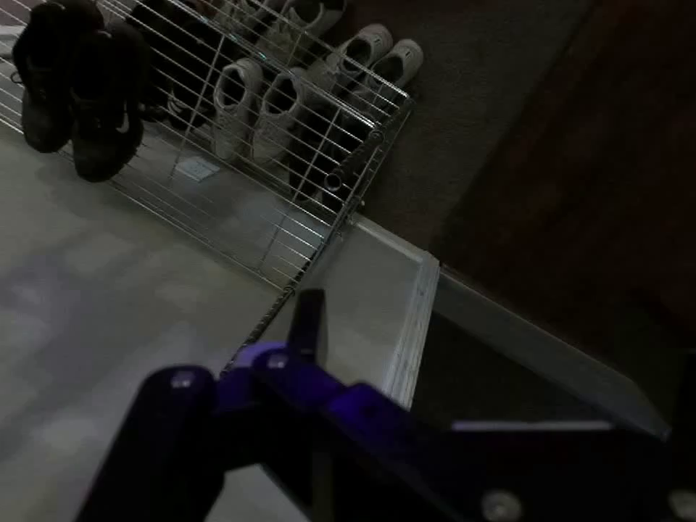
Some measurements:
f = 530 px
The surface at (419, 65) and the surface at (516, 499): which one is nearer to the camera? surface at (516, 499)
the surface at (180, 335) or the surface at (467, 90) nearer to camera surface at (180, 335)
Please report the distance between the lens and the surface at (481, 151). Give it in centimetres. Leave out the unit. 140
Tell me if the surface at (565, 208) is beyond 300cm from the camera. no
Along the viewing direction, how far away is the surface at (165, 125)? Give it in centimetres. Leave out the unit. 143
